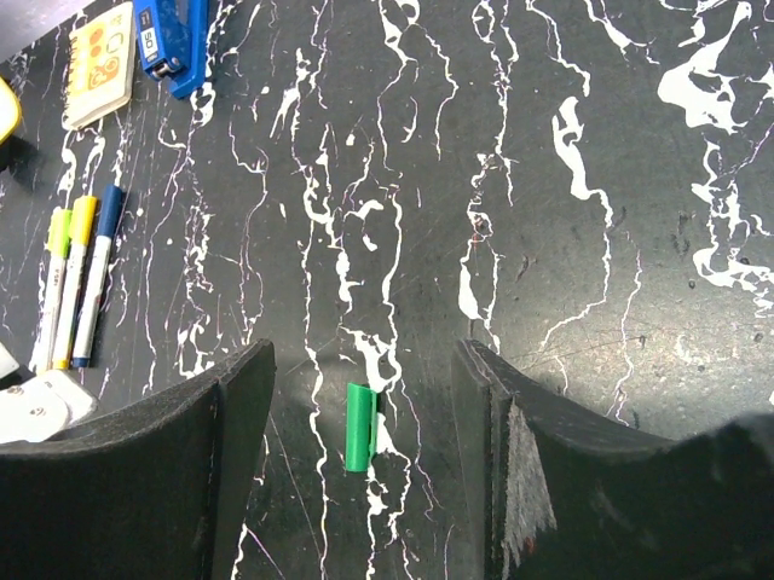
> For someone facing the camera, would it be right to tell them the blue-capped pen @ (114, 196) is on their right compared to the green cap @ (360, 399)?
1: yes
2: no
1
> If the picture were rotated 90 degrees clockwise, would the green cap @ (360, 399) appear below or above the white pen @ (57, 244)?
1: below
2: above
1
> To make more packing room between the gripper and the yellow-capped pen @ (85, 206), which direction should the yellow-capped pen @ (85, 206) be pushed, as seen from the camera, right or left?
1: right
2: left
2
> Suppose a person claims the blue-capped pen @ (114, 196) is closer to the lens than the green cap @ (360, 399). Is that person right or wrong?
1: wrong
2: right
1
